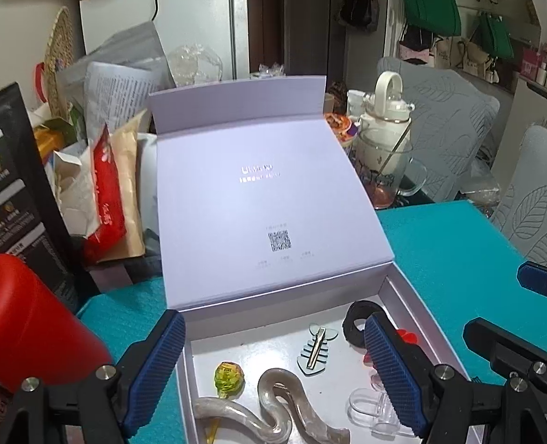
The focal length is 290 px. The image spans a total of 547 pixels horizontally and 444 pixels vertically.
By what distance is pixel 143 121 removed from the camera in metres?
0.320

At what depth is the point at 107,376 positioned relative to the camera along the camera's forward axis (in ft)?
0.215

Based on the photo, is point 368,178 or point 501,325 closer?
point 501,325

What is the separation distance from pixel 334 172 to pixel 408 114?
9.34 inches

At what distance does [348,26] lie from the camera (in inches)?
68.26

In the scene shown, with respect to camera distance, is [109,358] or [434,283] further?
[434,283]

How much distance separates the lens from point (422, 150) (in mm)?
678

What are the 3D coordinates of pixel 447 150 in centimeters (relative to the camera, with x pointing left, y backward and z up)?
(-43.7, -60.7, 18.6)

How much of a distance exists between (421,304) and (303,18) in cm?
347.7

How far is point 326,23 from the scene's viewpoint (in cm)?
242.6

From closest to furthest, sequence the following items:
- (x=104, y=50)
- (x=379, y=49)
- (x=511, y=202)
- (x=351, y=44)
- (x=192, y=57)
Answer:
1. (x=104, y=50)
2. (x=511, y=202)
3. (x=192, y=57)
4. (x=379, y=49)
5. (x=351, y=44)

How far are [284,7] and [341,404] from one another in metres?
3.868

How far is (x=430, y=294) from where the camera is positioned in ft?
0.974

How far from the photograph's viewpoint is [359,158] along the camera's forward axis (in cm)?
41.1

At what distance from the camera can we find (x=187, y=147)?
1.036 ft

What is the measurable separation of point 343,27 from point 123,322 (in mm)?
2941

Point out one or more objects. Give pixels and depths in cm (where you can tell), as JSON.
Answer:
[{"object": "teal mat", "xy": [450, 257], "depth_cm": 33.5}, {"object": "fishbone-shaped clip", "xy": [315, 348], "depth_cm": 25.0}, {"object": "green lollipop", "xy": [229, 380], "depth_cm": 20.8}, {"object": "black ring", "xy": [350, 327]}, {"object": "lid", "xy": [268, 201], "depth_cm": 28.6}, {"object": "clear plastic clip", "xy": [371, 408]}]

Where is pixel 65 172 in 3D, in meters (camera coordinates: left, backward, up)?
(0.241, -0.264, 0.061)
